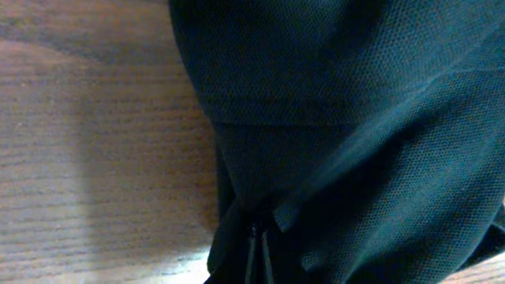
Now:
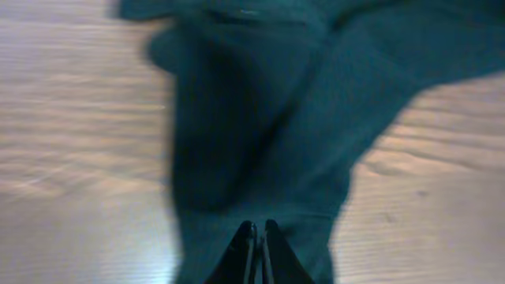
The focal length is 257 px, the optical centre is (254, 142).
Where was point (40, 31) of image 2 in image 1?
out of view
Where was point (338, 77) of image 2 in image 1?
out of view
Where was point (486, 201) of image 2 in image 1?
out of view
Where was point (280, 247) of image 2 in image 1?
on the gripper
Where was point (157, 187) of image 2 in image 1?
[83, 57]
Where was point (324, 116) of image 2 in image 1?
out of view
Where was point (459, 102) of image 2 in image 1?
out of view
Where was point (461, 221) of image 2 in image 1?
out of view
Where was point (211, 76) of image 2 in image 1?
out of view
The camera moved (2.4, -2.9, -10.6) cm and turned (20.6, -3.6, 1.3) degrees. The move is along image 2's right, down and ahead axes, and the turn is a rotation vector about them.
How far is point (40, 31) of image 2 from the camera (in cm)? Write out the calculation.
Match in image 1: out of view, so can't triangulate
Depth by eye ≈ 20.8 cm
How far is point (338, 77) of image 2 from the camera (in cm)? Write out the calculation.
Match in image 1: out of view, so can't triangulate
Depth by eye ≈ 23.4 cm
